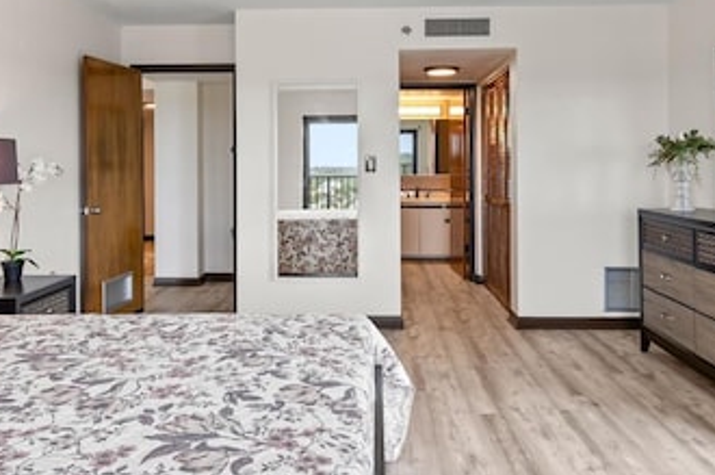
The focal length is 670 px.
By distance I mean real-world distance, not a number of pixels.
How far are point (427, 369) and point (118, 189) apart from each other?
2.78 metres

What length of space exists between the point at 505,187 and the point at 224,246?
3.19 metres

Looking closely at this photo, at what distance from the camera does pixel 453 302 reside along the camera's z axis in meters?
6.42

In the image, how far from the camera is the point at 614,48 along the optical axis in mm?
5111

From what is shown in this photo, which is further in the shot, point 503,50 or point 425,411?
point 503,50

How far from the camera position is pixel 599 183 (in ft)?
17.2

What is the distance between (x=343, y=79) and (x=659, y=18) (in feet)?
8.20

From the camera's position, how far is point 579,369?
14.3 feet

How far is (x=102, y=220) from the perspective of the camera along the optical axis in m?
5.05

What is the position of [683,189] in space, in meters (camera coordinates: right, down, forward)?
(2.14, -0.33, 4.45)

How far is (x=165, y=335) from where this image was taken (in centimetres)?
251

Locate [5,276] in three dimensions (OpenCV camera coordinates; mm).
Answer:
(-1848, 191, 3554)

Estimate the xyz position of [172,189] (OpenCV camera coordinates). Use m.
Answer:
(-1.99, -0.53, 7.19)

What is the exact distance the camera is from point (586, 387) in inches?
159

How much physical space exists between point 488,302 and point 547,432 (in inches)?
121

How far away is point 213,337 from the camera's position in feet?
8.05

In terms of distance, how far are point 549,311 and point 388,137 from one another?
184cm

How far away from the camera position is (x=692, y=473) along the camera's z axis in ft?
9.65

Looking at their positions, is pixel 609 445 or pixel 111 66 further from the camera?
pixel 111 66

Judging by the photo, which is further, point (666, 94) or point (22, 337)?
point (666, 94)

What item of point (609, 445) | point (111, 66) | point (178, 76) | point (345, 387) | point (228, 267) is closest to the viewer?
point (345, 387)

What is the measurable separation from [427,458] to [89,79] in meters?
3.55

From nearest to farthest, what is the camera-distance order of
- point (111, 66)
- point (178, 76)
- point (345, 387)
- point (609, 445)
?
1. point (345, 387)
2. point (609, 445)
3. point (111, 66)
4. point (178, 76)
